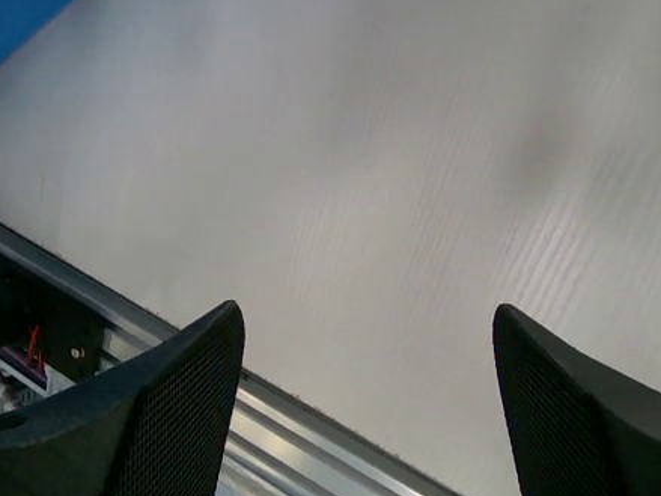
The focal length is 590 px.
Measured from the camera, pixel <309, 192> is 0.381 meters away.
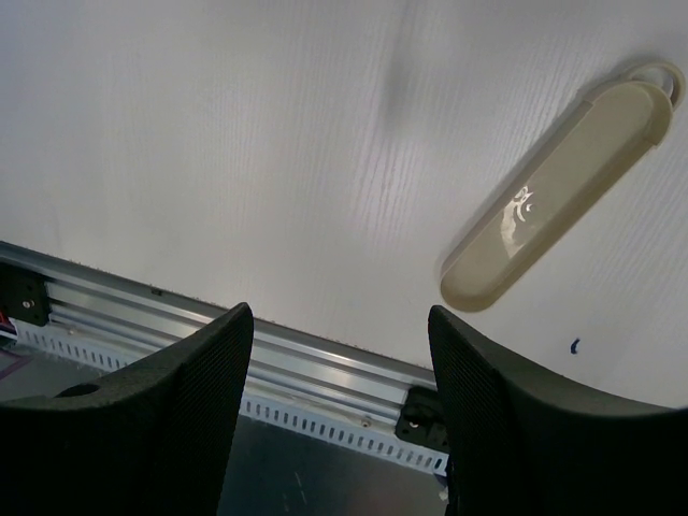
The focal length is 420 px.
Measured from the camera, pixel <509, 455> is 0.073 meters away.
